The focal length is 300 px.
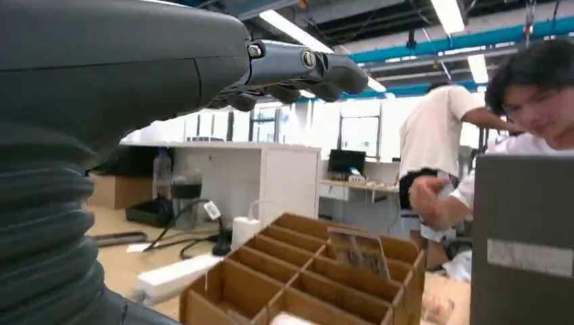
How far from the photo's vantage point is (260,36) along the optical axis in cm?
466.1

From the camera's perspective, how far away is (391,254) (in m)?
0.306

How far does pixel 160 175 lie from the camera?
1.074m

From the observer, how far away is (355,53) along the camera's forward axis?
489.2 cm
